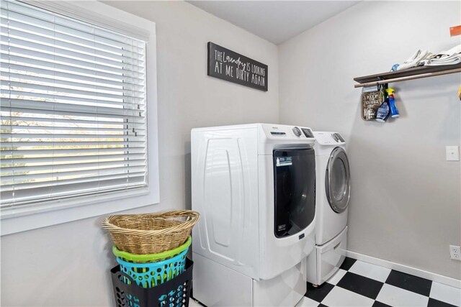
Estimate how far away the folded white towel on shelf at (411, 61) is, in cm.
182.7
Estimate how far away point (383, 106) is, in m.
2.111
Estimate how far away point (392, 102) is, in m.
2.090
